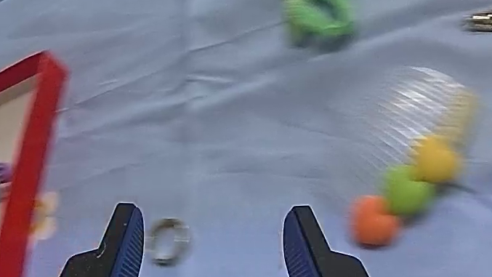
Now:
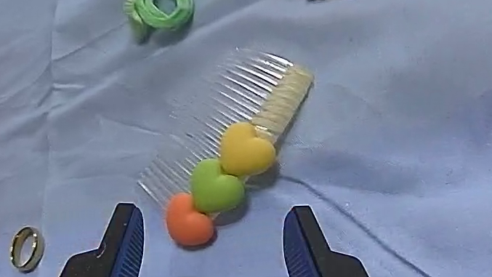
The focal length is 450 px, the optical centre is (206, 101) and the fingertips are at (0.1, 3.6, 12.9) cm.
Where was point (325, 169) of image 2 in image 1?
out of view
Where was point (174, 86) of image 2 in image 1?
[340, 93]
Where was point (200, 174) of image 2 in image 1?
[394, 178]
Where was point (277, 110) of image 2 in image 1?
[452, 127]
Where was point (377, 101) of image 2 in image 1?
out of view
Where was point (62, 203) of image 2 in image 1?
[212, 197]
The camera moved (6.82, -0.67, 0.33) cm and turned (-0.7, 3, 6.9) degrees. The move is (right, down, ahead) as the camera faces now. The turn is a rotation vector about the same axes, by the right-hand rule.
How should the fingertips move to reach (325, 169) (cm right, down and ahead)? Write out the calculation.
Match in image 1: out of view, so can't triangulate
Depth by eye ≈ 15.1 cm
Right of the camera ≈ 4.1 cm
Down from the camera ≈ 2.4 cm
Offset = (right, down, depth) - fingertips = (4.1, 2.4, 15.1) - (0.1, 3.6, 12.9) = (4.0, -1.2, 2.2) cm
Is that point where the fingertips would close? no
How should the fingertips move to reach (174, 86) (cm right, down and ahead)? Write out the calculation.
Match in image 1: (340, 93)
Lens distortion: small
Corrected for the turn = (340, 93) rotated by (0.7, -3, -6.9) degrees = (313, 73)
Parallax in x = 313 - 174 = 139 px
Pixels from centre = 313 - 206 = 107 px
Depth = (focal length × move right - pixels from centre × move ahead) / parallax = (450 × 6.82 - 107 × 0.33) / 139 = (3069 - 35.31) / 139 = 3033.69 / 139 = 21.8 cm
Right of the camera = (x - centre x) × depth / focal length = (174 - 206) × 21.8 / 450 = -1.6 cm
Down from the camera = (y - centre y) × depth / focal length = (86 - 101) × 21.8 / 450 = -0.7 cm
Offset = (right, down, depth) - fingertips = (-1.6, -0.7, 21.8) - (0.1, 3.6, 12.9) = (-1.7, -4.3, 8.9) cm
Is that point where the fingertips would close? no
